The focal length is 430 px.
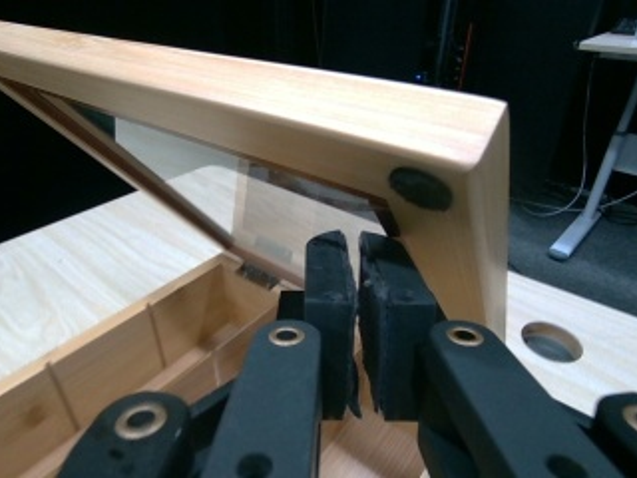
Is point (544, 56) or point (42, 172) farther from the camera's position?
point (544, 56)

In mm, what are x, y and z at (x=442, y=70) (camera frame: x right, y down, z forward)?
(587, -796, 2045)

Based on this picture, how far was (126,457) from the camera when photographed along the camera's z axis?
0.051 meters

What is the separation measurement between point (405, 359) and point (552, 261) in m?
1.751

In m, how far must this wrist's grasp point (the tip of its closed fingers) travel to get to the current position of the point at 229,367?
0.203

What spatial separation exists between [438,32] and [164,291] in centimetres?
203.0

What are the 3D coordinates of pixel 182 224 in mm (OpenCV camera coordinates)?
(-174, -19, 551)

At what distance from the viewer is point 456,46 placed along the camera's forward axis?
200.9 cm

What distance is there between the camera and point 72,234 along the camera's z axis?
0.529m

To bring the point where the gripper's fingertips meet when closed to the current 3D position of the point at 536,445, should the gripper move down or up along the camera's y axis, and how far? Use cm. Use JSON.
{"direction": "down", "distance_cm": 1.7}

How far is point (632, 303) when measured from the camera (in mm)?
1407

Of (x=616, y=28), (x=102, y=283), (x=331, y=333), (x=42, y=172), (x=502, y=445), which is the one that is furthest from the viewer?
(x=616, y=28)

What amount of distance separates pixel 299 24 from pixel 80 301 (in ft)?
5.092

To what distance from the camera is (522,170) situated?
6.854 ft

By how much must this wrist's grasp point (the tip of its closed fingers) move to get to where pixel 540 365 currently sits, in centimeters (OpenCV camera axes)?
(17.6, 9.8, 24.7)

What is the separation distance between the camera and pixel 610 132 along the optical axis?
180.8 centimetres

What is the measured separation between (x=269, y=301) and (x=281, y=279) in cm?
2.0

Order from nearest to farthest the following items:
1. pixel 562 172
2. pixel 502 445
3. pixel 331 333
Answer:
pixel 502 445 < pixel 331 333 < pixel 562 172

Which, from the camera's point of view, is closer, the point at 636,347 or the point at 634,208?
the point at 636,347

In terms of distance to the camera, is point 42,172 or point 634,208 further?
point 634,208

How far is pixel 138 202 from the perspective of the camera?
602 millimetres

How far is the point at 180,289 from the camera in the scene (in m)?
0.320

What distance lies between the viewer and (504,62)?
6.307ft

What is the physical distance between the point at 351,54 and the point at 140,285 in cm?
167.4

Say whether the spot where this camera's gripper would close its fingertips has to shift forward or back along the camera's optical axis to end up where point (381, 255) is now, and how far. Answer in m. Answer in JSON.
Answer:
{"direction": "back", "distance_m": 0.020}

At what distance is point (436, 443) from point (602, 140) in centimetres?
218.2

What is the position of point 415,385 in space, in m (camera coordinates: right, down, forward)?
(0.017, 0.026, 0.077)
